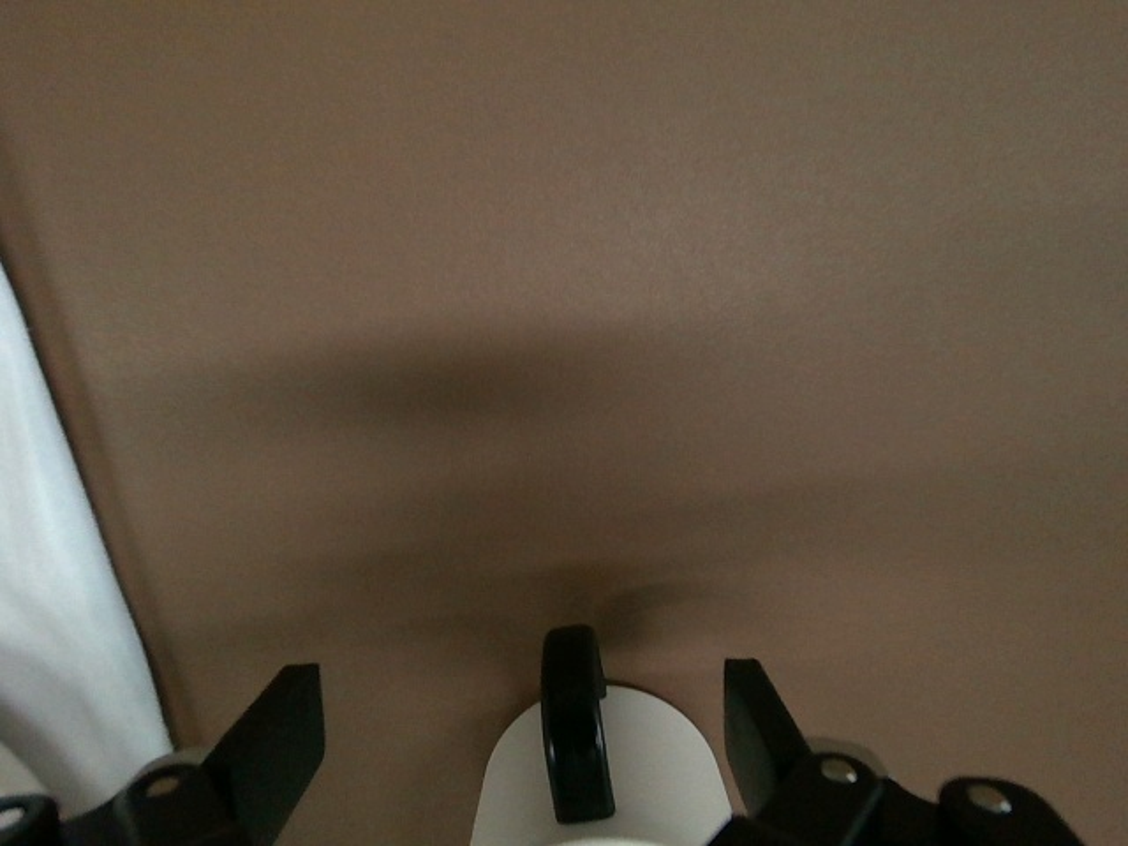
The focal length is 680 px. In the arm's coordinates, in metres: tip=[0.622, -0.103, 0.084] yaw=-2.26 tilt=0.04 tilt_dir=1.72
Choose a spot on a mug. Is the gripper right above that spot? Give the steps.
Mug: at (658, 778)
Spot straight below the gripper: (543, 556)
Offset right in the picture ≈ 0.036 m
Offset up in the picture ≈ -0.050 m
Picture right, in the arm's axes = (cos(yaw), sin(yaw)) = (cos(-2.26), sin(-2.26)) = (-0.636, -0.772)
Picture up, in the arm's axes = (-sin(yaw), cos(yaw)) = (0.772, -0.636)
Move = offset right × picture right + offset up × picture up = 0.036 × (-0.636, -0.772) + (-0.050) × (0.772, -0.636) = (-0.061, 0.004) m
New position = tip + move = (0.622, -0.103) + (-0.061, 0.004) = (0.561, -0.099) m
Distance to move = √((-0.061)² + 0.004²) = 0.061 m
Lined up (within 0.02 m)? 0.061 ≥ 0.02, so no
